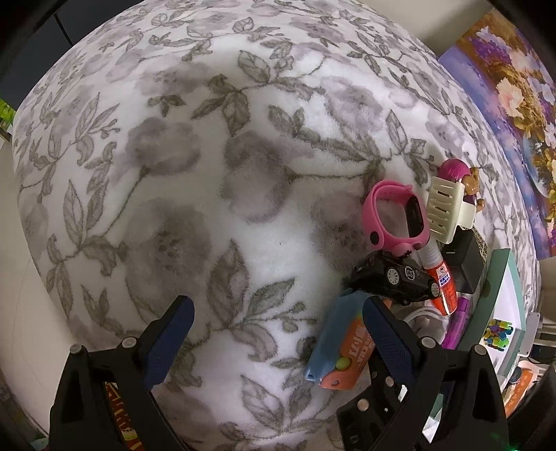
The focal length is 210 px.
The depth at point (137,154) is five inches.
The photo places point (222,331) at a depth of five inches.
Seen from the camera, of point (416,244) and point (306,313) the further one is point (306,313).
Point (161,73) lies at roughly five inches from the camera.
